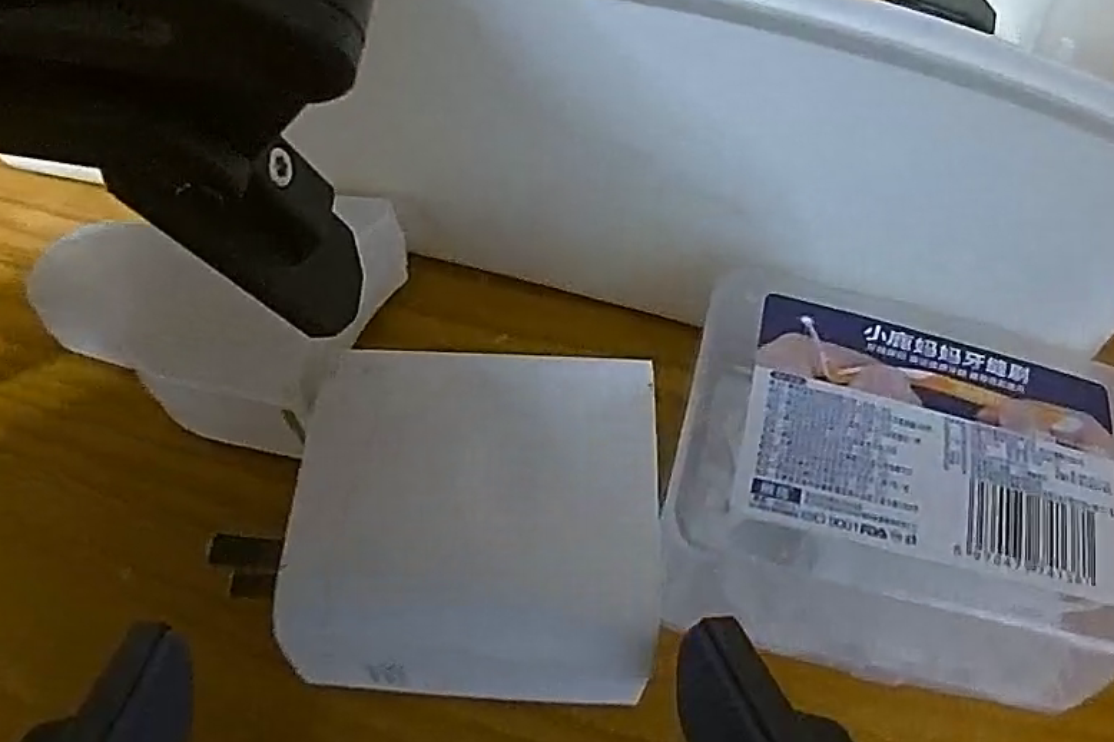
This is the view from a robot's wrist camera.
<question>How far should the jaws open to grab the white charger block at pixel (468, 545)? Spell it out.</question>
<answer>Fifty-three millimetres</answer>
